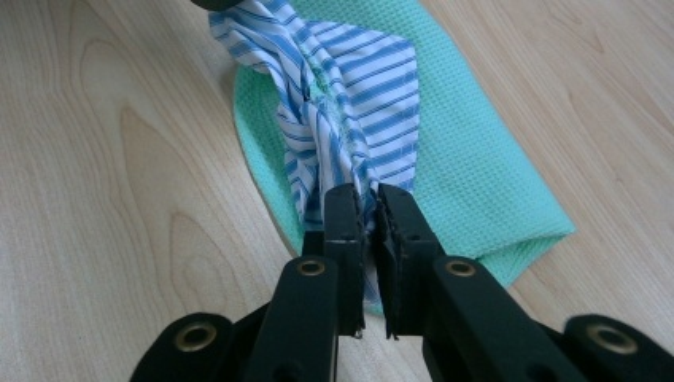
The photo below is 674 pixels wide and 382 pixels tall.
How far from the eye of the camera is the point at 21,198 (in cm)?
13.5

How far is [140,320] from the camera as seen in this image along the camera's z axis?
0.127 meters

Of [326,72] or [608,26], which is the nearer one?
[326,72]

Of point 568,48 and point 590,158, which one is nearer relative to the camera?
point 590,158

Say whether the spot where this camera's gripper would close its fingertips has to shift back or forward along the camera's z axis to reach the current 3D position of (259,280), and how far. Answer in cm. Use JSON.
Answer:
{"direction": "forward", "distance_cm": 2.7}

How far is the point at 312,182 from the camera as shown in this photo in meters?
0.120

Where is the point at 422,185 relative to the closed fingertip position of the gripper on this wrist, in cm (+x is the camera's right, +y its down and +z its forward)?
(3.0, -0.9, 4.5)

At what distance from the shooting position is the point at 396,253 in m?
0.074

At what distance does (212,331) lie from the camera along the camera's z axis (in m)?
0.057

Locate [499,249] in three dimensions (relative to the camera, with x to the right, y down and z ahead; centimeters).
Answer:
(6.9, 2.5, 14.6)

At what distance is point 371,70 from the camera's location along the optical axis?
0.524 feet

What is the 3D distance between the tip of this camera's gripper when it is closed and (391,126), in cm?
5.8

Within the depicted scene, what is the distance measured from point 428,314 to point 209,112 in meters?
0.137

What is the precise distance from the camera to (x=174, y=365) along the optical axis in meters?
0.051

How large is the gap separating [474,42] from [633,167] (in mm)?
117

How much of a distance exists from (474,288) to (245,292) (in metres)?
0.100

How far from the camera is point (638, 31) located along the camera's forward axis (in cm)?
24.3

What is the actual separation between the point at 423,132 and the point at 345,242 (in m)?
0.106

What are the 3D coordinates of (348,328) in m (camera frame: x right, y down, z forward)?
(0.003, 0.029, 0.073)

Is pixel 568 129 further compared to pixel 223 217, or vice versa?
pixel 568 129

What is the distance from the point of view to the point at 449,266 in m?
0.067

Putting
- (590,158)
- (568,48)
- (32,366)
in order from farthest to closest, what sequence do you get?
1. (568,48)
2. (590,158)
3. (32,366)

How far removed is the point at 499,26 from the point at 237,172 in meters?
0.190

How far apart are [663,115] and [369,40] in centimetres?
19.9

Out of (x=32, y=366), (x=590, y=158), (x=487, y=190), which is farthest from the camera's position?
(x=590, y=158)

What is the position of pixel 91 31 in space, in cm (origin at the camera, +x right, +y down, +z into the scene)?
(-12.0, -7.8, 16.8)

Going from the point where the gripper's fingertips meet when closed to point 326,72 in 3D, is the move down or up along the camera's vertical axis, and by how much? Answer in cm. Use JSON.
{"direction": "up", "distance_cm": 4.9}
